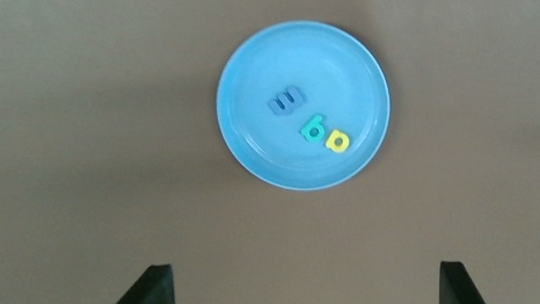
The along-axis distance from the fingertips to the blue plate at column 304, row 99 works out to 375 mm.
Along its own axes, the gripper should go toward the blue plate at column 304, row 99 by 30 mm to the left and 32 mm up.
